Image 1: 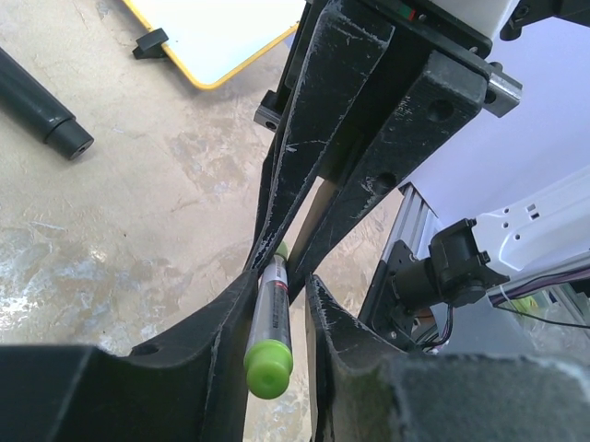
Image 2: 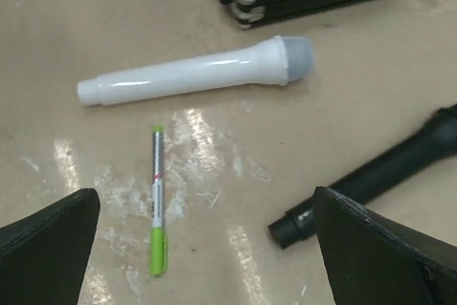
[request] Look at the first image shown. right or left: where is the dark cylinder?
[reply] left
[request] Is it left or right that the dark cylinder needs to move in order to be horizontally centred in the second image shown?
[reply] left
